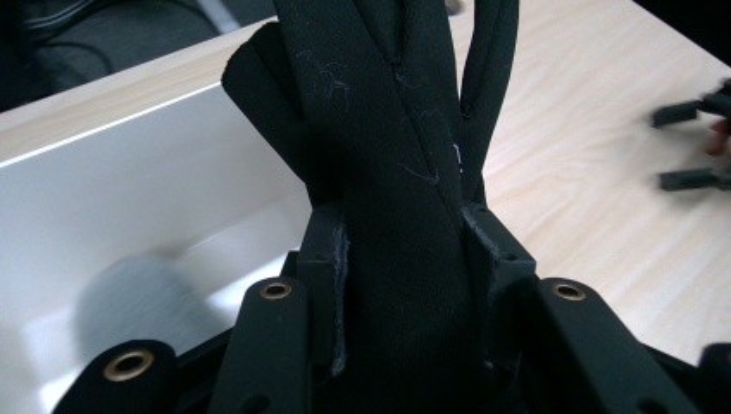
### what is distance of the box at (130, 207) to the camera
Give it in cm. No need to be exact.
24

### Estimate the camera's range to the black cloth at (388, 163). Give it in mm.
92

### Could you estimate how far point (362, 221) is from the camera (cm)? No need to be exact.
9

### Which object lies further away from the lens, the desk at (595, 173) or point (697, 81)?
point (697, 81)

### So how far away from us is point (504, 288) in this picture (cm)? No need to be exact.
8

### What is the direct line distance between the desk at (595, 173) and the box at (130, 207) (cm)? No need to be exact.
42

